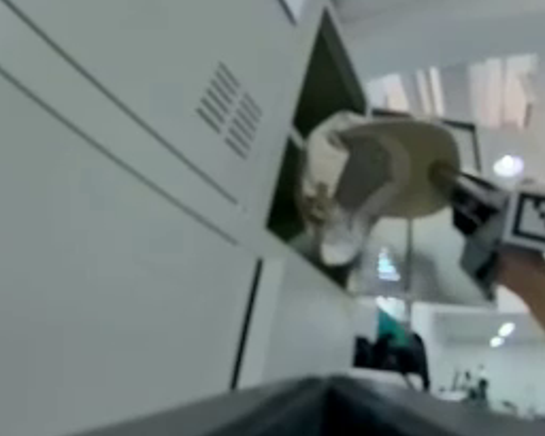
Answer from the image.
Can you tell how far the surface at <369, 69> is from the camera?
About 151.3 centimetres.
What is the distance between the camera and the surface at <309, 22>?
Its depth is about 42.7 centimetres.
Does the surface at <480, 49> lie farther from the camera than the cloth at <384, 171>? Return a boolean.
true
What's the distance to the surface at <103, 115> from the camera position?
I'd estimate 17.7 centimetres.
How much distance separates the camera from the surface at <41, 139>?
14.7 centimetres, roughly.
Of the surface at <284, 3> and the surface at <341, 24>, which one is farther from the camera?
Probably the surface at <341, 24>.
